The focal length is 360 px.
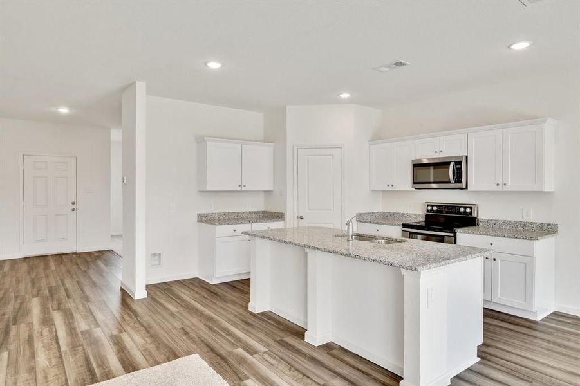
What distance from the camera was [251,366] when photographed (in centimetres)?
271

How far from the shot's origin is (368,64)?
3672mm

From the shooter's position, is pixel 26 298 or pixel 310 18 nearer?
pixel 310 18

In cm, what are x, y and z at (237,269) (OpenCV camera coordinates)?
(-75, 110, 516)

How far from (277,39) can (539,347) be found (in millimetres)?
3424

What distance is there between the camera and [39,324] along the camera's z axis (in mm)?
3541

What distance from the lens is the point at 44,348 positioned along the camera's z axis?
3.02 metres

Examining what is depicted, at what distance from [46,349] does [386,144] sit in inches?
183

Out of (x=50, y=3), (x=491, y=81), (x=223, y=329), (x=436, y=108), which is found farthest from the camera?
(x=436, y=108)

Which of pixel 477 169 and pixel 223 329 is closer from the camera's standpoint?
pixel 223 329

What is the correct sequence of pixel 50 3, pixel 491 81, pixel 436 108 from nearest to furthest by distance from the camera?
1. pixel 50 3
2. pixel 491 81
3. pixel 436 108

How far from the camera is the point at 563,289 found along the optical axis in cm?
388

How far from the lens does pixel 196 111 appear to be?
17.7 ft

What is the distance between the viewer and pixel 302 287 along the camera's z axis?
11.3 feet

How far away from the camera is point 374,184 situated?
5527 millimetres

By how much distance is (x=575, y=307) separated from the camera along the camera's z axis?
380 centimetres

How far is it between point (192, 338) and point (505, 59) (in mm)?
3969

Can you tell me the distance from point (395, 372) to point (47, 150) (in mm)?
7530

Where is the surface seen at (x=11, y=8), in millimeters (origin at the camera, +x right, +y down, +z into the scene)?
(-1951, -1294, 2523)

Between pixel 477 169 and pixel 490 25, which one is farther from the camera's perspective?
pixel 477 169

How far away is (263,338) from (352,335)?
2.64 feet

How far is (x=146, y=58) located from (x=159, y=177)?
1.97 meters

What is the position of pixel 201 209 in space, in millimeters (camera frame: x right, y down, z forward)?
(-1347, 249, 5453)
